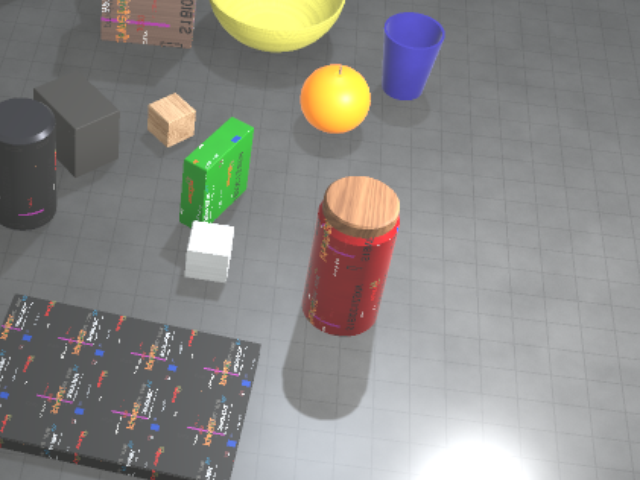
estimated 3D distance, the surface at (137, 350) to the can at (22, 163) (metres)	0.21
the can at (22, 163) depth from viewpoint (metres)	1.26
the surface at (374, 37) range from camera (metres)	1.62
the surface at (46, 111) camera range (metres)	1.27
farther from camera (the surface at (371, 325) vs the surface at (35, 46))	surface at (35, 46)
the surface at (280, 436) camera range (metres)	1.20
